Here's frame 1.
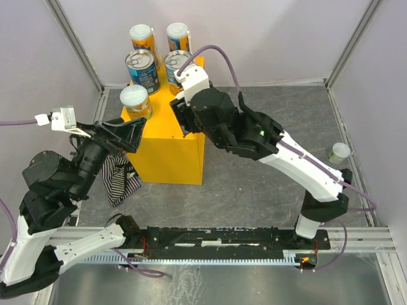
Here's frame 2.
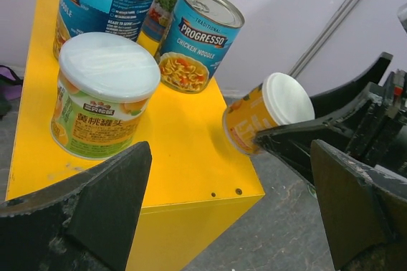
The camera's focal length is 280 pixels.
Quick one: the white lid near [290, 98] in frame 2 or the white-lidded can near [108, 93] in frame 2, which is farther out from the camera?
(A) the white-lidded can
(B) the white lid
(B)
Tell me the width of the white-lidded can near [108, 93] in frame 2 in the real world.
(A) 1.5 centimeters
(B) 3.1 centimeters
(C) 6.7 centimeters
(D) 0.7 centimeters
(C)
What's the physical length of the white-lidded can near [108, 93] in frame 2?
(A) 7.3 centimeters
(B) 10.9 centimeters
(B)
